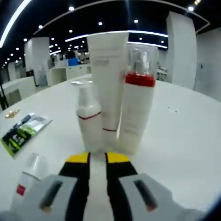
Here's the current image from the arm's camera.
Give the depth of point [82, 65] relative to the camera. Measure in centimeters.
241.6 cm
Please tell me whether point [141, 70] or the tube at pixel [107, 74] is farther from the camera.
the tube at pixel [107, 74]
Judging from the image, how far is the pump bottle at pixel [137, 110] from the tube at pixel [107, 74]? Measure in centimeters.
6.1 cm
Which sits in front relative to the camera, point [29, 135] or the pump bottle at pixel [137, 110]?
the pump bottle at pixel [137, 110]
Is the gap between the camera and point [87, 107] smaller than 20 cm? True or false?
true
